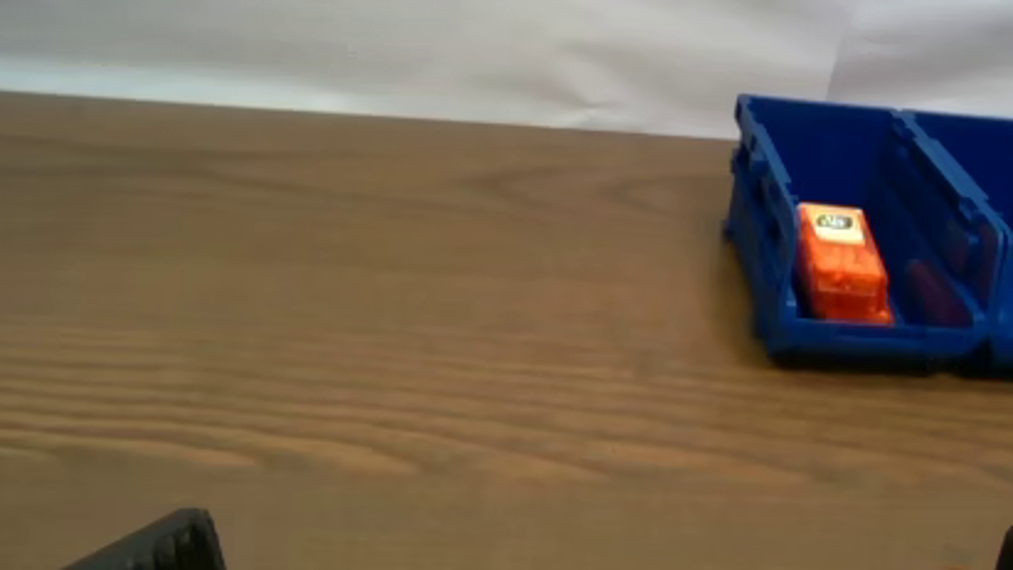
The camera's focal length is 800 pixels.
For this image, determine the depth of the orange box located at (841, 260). I'd say 15.6 in.
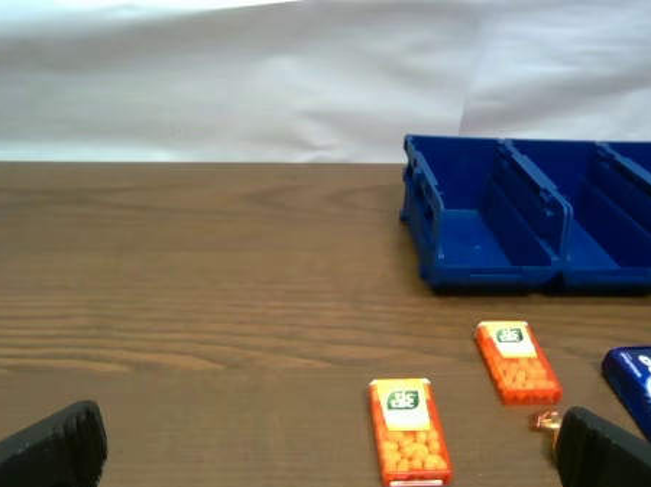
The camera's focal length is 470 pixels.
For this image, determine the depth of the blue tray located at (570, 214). I'd say 13.8 in.
